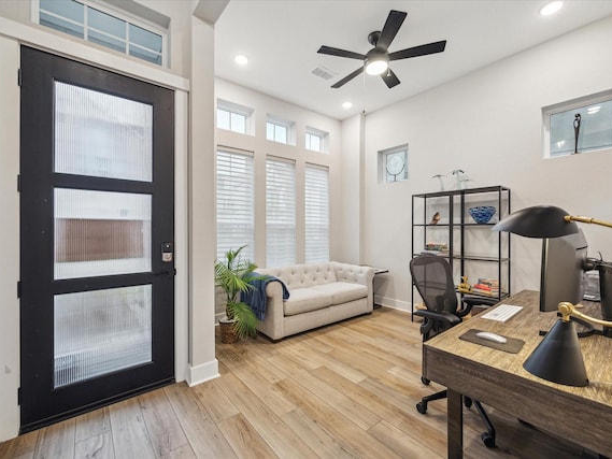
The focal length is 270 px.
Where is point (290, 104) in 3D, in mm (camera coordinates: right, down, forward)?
(-261, -2105, 4615)

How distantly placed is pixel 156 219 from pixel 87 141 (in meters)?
0.74

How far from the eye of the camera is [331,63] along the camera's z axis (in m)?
3.51

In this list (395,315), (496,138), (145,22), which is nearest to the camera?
(145,22)

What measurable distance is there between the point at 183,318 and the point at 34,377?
0.97 m

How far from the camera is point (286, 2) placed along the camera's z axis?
101 inches

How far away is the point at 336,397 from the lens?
2.21m

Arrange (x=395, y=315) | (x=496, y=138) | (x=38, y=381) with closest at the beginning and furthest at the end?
(x=38, y=381) → (x=496, y=138) → (x=395, y=315)

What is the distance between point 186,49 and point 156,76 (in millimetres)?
407

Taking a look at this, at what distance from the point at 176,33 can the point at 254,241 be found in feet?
8.74

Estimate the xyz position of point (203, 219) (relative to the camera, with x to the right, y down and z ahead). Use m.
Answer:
(-0.91, -0.09, 2.40)

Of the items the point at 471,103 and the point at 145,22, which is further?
the point at 471,103

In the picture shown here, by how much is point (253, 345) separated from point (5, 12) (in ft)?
11.1

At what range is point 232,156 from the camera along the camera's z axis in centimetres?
403

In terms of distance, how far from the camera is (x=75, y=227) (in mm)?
1961

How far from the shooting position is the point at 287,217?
4.61 metres

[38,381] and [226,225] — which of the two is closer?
[38,381]

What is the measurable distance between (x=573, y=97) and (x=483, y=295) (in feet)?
7.83

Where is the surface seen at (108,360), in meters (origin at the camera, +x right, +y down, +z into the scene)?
(-1.54, 1.02, 2.09)

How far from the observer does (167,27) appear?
7.89ft

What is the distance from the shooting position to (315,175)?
504 centimetres

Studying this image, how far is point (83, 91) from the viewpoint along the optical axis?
1.99 m
